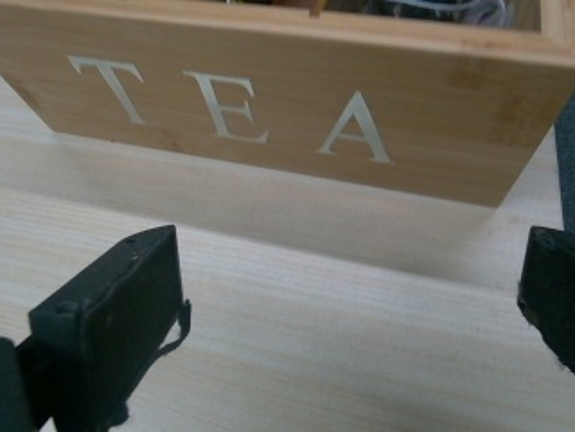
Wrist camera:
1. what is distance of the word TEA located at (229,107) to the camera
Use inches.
6.3
